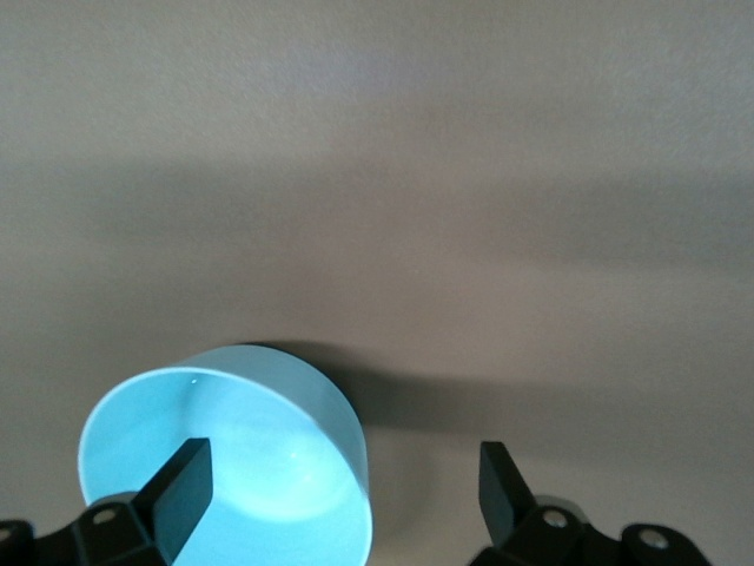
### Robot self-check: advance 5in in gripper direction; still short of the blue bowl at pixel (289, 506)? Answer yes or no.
no

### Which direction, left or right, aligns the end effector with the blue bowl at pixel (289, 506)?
left

